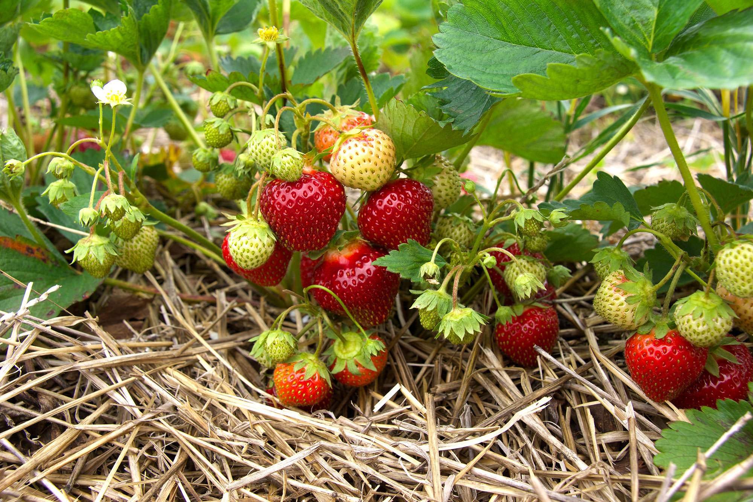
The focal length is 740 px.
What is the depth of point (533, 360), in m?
0.303
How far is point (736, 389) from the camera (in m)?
0.263
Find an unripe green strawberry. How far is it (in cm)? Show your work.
Pixel: (363, 160)
Edges: (330, 169), (394, 151)
Span in pixels = sqrt((394 - 330)^2 + (169 - 151)^2) = 66 px
Real span ≈ 2.5 cm
Distance from the camera = focal length * real span / span in pixels = 740 * 2.5 / 66 = 28.0 cm
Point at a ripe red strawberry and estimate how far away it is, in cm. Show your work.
Pixel: (356, 283)
Edges: (323, 254), (389, 313)
Span in pixels = sqrt((389 - 323)^2 + (313 - 254)^2) = 89 px
Real span ≈ 3.4 cm
Distance from the camera = focal length * real span / span in pixels = 740 * 3.4 / 89 = 28.3 cm
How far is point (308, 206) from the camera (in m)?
0.270
